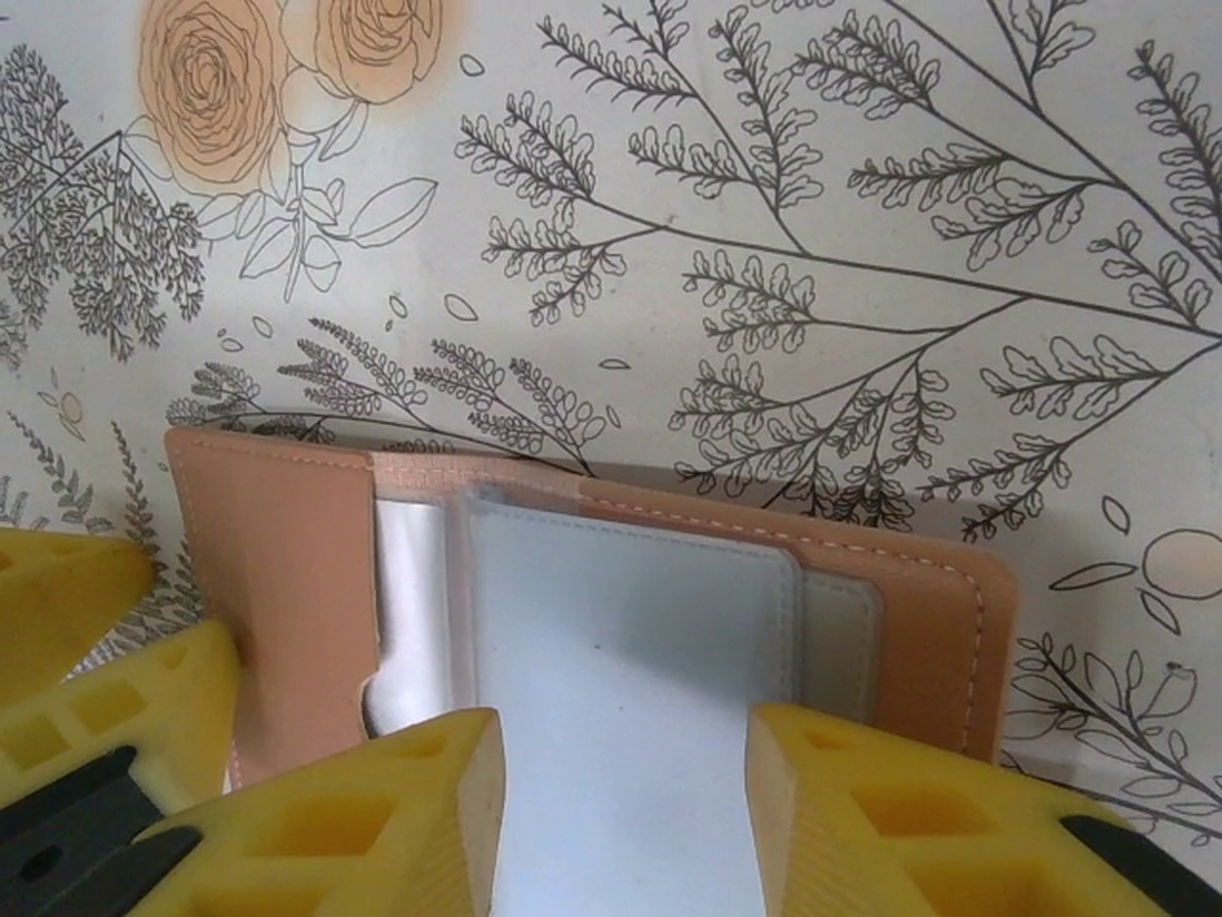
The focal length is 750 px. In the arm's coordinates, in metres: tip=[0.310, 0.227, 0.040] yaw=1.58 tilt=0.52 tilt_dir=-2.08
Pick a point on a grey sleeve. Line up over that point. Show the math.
Grey sleeve: at (631, 631)
Where the gripper would land: (687, 670)
Gap right in the image ~ -0.009 m
Gap up in the image ~ 0.005 m
Image right, in the arm's axes = (cos(yaw), sin(yaw)) = (cos(1.58), sin(1.58)) = (-0.009, 1.000)
Image up, in the arm's axes = (-sin(yaw), cos(yaw)) = (-1.000, -0.009)
Move = gap right * image right + gap up * image up = -0.009 * (-0.009, 1.000) + 0.005 * (-1.000, -0.009) = (-0.005, -0.009) m
New position = tip + move = (0.310, 0.227) + (-0.005, -0.009) = (0.305, 0.218) m
Length of the move = sqrt((-0.005)**2 + (-0.009)**2) = 0.010 m
Lined up before the move (within 0.02 m)? 0.010 < 0.02, so yes
